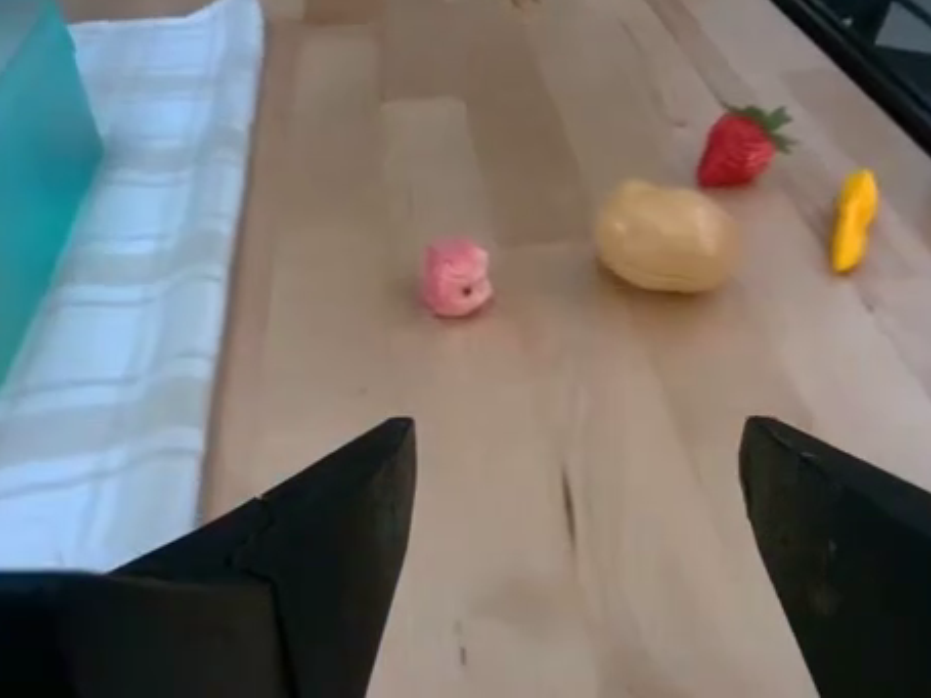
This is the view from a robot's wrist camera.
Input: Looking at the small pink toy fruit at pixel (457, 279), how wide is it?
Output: approx. 24 mm
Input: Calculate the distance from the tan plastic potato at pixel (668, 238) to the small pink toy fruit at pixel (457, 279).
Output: approx. 79 mm
